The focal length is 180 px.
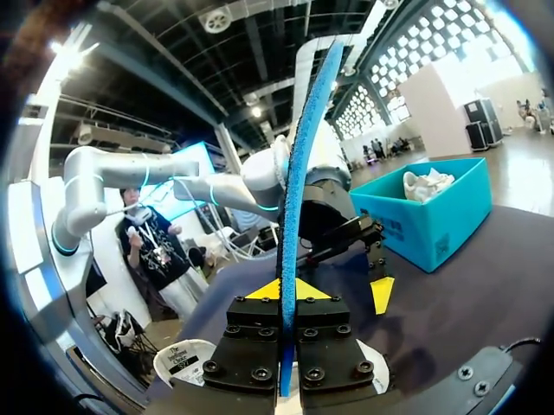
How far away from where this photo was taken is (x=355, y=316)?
0.264 m

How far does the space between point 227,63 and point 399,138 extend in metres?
6.343

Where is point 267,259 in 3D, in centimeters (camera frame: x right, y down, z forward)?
(-9.2, 19.6, 73.3)

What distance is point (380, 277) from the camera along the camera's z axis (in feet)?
0.525

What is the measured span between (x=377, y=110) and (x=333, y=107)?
230.9cm

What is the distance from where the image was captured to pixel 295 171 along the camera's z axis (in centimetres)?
7.0

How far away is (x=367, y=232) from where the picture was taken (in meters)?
0.190

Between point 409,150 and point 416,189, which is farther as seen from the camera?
point 409,150

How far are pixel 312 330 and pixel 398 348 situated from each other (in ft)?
0.707

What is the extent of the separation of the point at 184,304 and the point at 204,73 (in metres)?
5.729

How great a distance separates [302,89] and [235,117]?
111.25 inches

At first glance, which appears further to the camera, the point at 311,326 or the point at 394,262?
the point at 394,262

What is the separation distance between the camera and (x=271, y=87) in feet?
17.665

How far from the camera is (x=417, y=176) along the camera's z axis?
20.41 inches

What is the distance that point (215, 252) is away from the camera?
3.798 metres

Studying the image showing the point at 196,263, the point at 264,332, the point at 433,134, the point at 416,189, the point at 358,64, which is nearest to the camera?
the point at 264,332

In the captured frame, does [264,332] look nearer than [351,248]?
Yes

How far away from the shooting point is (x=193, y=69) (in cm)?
338.3

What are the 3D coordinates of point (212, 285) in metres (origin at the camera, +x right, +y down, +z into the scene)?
(-0.323, 0.308, 0.676)

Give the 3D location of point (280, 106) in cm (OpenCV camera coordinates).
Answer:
(-35.0, -442.2, 669.7)

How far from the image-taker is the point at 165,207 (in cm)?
154.6

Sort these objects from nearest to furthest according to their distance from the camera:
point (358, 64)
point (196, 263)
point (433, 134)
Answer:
point (196, 263), point (433, 134), point (358, 64)

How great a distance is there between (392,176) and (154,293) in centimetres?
316.9
